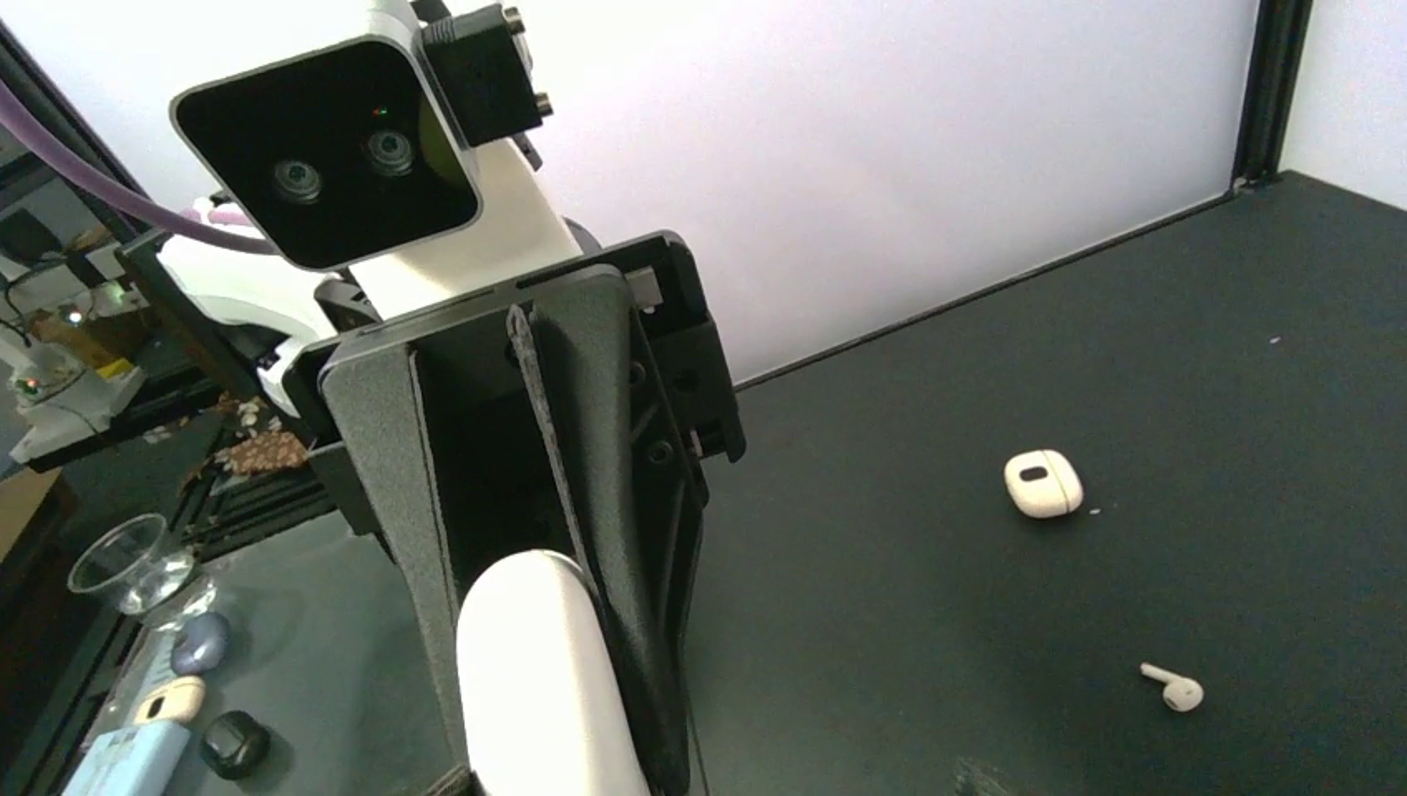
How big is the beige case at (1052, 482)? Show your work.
True size ≈ 4.8 cm
Edges: (1007, 493), (1078, 476)
Size in the image = √((1078 - 1007)² + (493 - 476)²) = 73 px
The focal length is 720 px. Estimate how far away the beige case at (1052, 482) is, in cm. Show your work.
Depth = focal length · true size / size in the image = 720 · 4.8 / 73 = 47.3 cm
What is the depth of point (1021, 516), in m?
0.510
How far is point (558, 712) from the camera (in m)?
0.104
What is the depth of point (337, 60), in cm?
11.8
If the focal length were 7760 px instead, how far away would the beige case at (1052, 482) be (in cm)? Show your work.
Depth = focal length · true size / size in the image = 7760 · 4.8 / 73 = 510.2 cm
